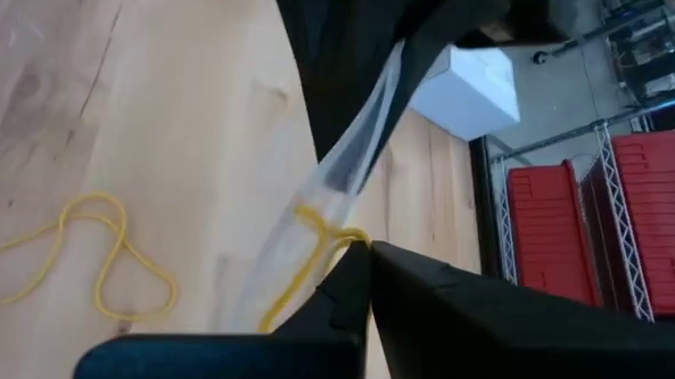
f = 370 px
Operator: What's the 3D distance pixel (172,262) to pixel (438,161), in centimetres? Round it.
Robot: About 35 cm.
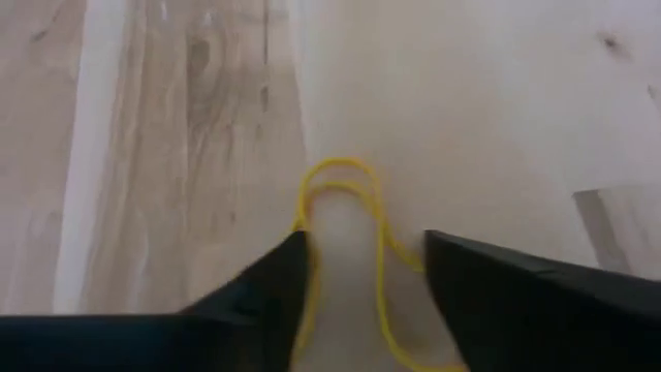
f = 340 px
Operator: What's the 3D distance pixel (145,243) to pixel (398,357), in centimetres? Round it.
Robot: About 8 cm.
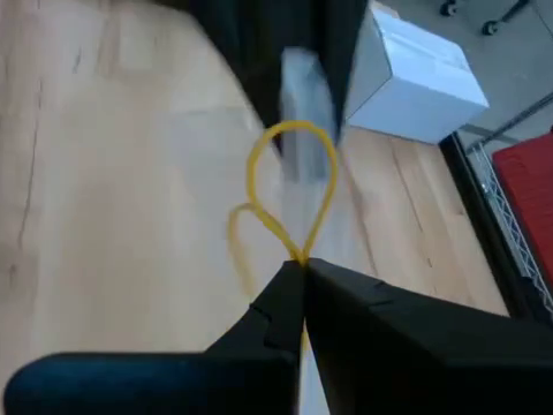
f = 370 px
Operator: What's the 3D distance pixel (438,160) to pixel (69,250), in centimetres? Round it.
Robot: About 44 cm.
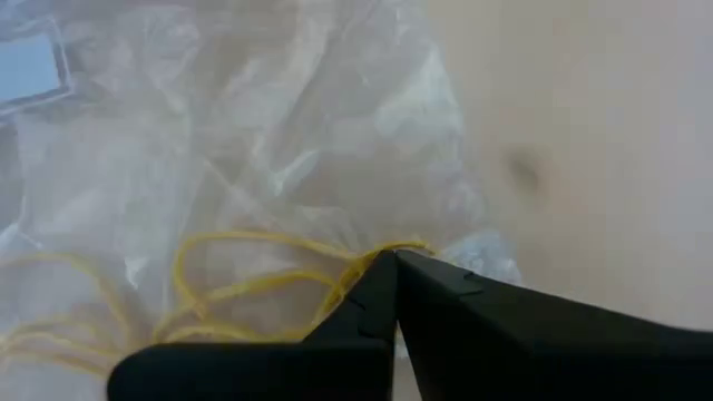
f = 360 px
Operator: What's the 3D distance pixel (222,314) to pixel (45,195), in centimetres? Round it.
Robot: About 6 cm.
